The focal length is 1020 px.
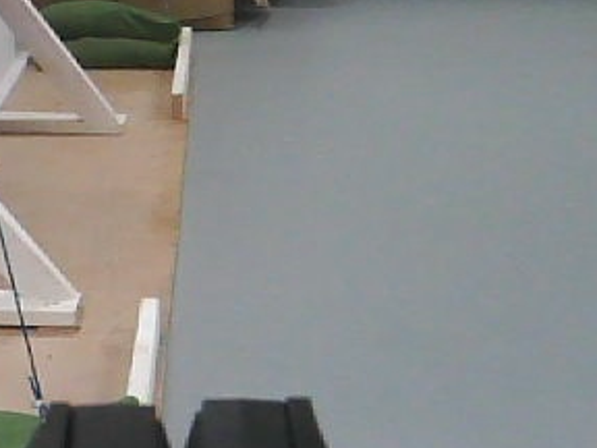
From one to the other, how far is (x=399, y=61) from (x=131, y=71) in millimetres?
828

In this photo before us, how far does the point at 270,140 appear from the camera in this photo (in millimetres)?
2605

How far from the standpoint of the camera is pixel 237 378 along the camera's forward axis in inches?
65.50

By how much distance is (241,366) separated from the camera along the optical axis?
1.696m

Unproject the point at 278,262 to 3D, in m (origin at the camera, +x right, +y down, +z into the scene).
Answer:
(-0.038, 0.076, 2.024)

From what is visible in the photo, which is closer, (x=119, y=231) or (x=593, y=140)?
(x=119, y=231)

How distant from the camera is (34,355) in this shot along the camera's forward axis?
166.2 centimetres

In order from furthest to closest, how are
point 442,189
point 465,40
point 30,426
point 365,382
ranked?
point 465,40 → point 442,189 → point 365,382 → point 30,426

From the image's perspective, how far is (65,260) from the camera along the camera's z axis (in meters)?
1.964

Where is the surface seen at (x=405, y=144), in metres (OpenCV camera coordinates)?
(0.263, -0.198, 2.606)

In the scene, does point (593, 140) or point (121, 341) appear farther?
point (593, 140)

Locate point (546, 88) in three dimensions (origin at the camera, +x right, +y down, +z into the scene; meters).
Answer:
(0.695, -0.385, 3.033)

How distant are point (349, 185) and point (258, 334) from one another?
0.673 metres

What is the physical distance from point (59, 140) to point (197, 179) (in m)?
0.405

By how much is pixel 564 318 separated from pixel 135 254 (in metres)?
0.796

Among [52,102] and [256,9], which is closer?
[52,102]

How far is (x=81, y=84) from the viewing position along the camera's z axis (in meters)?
2.501

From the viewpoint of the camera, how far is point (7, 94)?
9.074 ft

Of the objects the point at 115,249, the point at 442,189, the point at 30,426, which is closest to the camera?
the point at 30,426

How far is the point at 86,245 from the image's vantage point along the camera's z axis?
2.023 metres

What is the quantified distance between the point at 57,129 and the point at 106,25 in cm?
56.6

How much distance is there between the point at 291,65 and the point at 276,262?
4.220ft

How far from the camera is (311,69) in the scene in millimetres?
3140
